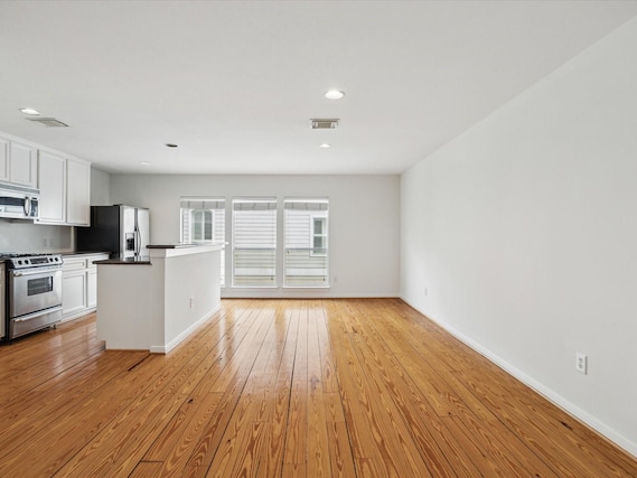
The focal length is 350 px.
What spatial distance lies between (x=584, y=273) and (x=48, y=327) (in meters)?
5.64

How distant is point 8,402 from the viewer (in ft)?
8.15

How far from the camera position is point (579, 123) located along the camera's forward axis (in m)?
2.36

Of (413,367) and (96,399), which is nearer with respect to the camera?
(96,399)

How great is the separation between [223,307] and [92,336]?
2.07 metres

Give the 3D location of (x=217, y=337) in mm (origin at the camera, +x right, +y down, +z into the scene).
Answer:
(-1182, 1152, 4096)

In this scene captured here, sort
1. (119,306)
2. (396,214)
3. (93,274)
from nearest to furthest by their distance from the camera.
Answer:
(119,306)
(93,274)
(396,214)

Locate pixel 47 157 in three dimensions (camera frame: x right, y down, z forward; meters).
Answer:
(-3.68, -1.11, 4.71)

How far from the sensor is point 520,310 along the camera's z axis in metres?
3.00

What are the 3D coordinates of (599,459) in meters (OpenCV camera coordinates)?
(1.50, 1.18, 1.90)

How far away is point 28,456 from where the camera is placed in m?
1.88

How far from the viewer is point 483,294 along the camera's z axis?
11.9ft

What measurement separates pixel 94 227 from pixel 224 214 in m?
2.15

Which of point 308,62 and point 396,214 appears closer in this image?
point 308,62

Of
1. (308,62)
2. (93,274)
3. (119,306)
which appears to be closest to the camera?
(308,62)

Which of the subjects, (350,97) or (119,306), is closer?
(350,97)

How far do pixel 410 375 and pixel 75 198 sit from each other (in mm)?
5338

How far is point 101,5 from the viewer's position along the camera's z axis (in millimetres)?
1838

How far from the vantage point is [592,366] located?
224cm

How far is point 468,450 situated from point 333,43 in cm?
253

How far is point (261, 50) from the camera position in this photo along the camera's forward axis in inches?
90.3

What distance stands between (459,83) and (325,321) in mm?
3350

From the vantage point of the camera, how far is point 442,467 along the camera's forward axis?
1.82 m
